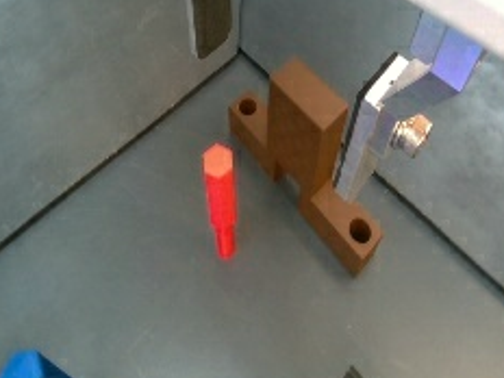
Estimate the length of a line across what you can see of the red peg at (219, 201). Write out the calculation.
Real size ≈ 2.1 cm
Edge pixels: (207, 203), (235, 200)
Size in the image = sqrt((235 - 207)^2 + (203 - 200)^2) = 28 px
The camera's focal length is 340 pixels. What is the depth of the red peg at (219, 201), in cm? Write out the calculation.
Depth = focal length * real size / size in the image = 340 * 2.1 / 28 = 25.5 cm
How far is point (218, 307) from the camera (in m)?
0.294
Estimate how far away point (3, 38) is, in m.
0.305
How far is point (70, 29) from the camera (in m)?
0.335
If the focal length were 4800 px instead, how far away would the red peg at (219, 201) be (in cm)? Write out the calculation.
Depth = focal length * real size / size in the image = 4800 * 2.1 / 28 = 360.0 cm
